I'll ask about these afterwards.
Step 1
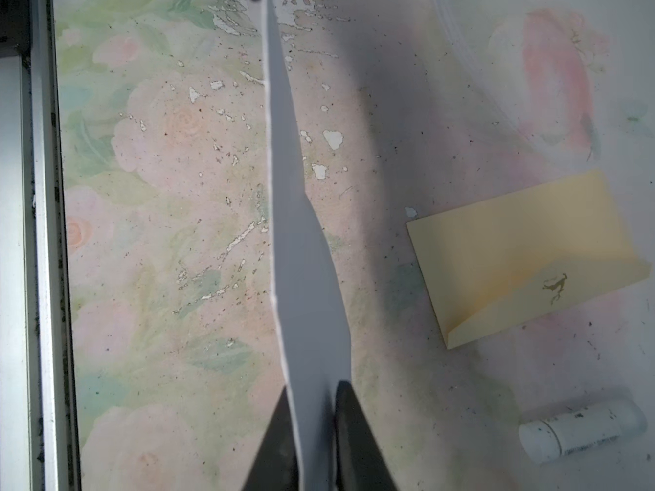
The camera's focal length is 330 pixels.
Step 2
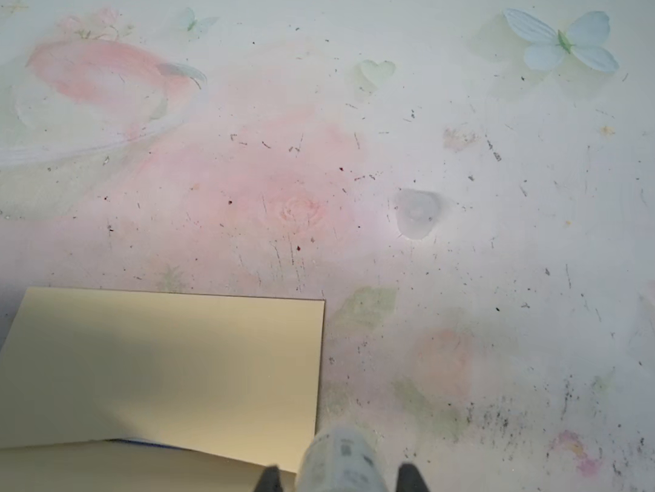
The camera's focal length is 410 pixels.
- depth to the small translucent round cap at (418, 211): 328 mm
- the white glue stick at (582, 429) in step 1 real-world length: 103 mm
